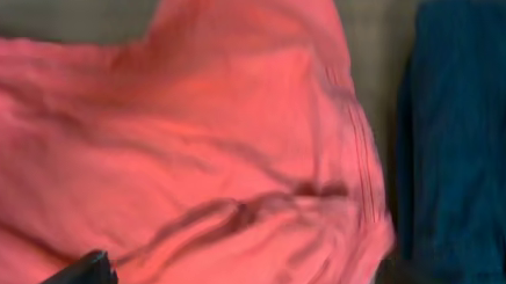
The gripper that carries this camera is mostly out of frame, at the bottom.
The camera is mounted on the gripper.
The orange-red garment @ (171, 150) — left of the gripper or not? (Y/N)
Y
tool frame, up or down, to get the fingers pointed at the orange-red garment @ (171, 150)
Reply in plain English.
In the gripper's frame, the vertical direction toward the orange-red garment @ (171, 150) is down.
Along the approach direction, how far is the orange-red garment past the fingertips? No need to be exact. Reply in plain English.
To be level with the orange-red garment, the gripper must still advance 25 cm.
